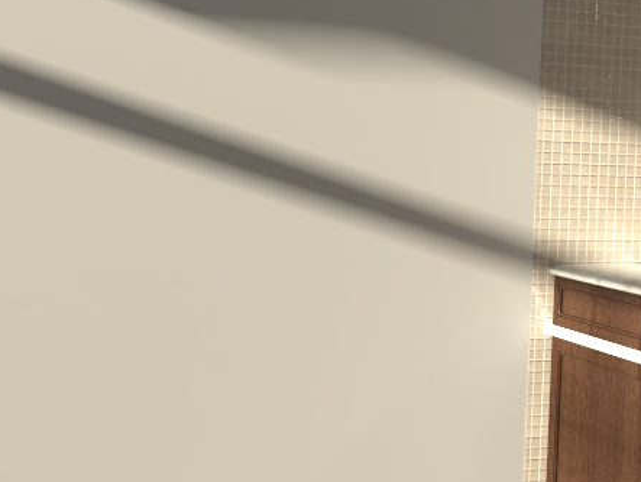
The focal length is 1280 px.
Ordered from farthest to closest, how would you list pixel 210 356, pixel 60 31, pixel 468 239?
pixel 468 239 > pixel 210 356 > pixel 60 31

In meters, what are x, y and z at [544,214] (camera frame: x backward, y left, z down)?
(-3.84, -0.68, -0.08)

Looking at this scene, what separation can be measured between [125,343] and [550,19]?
1.57 metres

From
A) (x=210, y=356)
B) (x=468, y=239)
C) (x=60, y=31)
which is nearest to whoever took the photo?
(x=60, y=31)

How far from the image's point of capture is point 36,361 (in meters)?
3.38

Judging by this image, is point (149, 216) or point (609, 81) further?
point (609, 81)

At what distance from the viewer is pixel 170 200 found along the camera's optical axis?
345 cm

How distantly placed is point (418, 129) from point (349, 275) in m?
0.47

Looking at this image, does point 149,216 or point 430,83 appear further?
point 430,83

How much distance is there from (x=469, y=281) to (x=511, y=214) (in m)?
0.24

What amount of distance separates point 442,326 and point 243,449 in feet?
2.21

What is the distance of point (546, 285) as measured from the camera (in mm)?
3869

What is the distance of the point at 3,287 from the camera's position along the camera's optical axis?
3332 millimetres

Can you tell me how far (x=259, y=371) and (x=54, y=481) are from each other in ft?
1.99

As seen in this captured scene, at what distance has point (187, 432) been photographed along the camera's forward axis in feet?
11.6

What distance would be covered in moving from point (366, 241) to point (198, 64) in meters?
0.70

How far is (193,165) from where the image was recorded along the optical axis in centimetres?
347

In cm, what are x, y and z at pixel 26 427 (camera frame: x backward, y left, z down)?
(-339, 75, 48)

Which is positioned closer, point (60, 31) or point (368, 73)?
point (60, 31)

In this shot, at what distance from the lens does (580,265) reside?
386cm

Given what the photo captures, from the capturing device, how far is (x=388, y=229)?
3.68 meters

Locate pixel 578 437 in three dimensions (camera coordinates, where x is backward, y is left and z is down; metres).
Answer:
(-3.77, -0.76, 0.58)

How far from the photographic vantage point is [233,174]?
3507 millimetres
